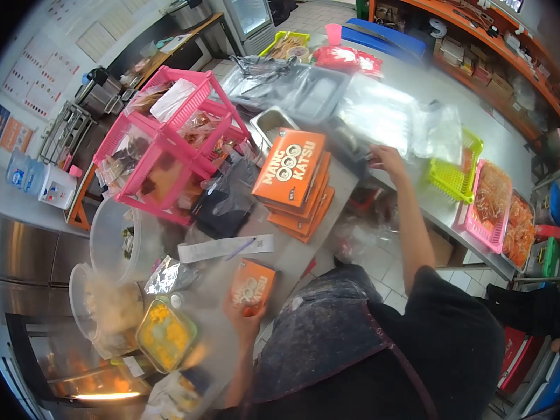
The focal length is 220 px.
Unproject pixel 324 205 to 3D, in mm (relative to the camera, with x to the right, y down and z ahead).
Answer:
(126, -12, 596)

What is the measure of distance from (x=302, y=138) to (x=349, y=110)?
0.352 meters

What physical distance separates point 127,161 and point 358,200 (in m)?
1.180

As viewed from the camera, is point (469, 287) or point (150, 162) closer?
point (150, 162)

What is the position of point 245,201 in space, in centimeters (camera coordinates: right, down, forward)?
(-10.8, -2.7, 66.8)

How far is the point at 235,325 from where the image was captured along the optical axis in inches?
19.54

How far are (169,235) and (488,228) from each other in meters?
1.099

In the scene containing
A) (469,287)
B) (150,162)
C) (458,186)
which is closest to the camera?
(150,162)

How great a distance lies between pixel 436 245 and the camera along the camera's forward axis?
895mm

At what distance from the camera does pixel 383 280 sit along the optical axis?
47.41 inches

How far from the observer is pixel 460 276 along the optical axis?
1.053 metres

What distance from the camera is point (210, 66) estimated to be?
2014 millimetres

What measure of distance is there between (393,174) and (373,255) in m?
0.834

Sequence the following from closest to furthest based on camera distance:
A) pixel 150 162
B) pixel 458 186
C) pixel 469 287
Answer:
pixel 150 162 → pixel 458 186 → pixel 469 287

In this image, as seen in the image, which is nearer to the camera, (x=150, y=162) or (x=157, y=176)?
(x=150, y=162)

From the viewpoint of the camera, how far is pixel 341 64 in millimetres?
694

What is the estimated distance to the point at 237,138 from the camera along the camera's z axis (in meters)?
0.755

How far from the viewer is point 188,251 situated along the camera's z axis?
2.007ft

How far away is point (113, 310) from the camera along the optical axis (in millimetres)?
538

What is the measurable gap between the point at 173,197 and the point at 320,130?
490 mm

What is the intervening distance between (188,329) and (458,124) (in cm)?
122.4

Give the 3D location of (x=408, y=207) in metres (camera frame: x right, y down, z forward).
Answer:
(0.287, -0.007, 0.423)
